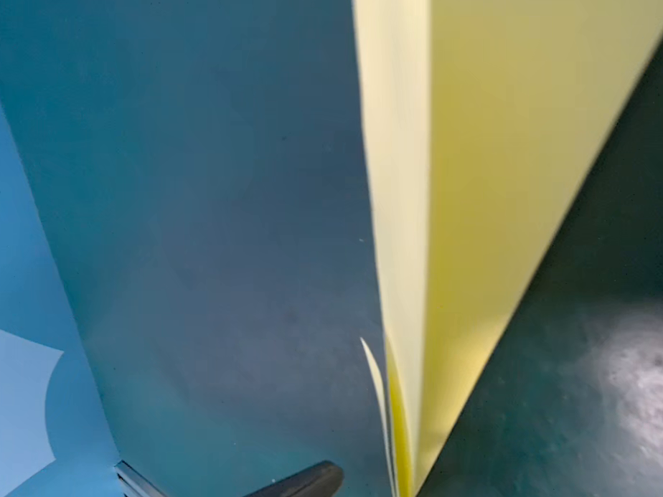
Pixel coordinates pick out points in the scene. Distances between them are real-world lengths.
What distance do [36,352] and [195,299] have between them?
0.437m

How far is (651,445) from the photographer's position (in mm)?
109

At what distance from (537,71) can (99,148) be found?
0.360 m

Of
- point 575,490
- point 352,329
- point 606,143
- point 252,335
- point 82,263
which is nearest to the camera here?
point 606,143

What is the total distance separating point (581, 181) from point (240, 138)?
158 mm

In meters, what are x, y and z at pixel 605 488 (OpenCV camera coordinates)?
(0.077, 0.063, 0.122)

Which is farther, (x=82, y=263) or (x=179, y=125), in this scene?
(x=82, y=263)

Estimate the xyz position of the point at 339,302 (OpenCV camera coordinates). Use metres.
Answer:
(0.005, 0.021, 0.199)

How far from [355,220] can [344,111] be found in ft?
0.117

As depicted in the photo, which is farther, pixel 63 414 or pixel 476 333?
pixel 63 414

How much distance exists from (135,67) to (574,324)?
0.275 meters

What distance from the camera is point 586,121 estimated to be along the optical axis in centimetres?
10.5

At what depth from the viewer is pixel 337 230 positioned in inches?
7.41

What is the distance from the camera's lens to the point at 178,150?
28.4cm

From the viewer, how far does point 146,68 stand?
0.287 m

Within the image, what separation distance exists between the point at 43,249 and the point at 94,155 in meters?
0.309

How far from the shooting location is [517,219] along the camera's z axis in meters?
0.123

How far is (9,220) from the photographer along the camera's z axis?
2.095 feet

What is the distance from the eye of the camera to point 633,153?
0.327ft

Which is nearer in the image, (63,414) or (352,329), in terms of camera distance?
(352,329)

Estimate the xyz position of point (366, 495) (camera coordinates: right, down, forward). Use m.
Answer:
(0.018, 0.108, 0.219)

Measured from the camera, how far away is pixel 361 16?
0.153 metres

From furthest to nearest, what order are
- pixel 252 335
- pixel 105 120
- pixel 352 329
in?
pixel 105 120, pixel 252 335, pixel 352 329
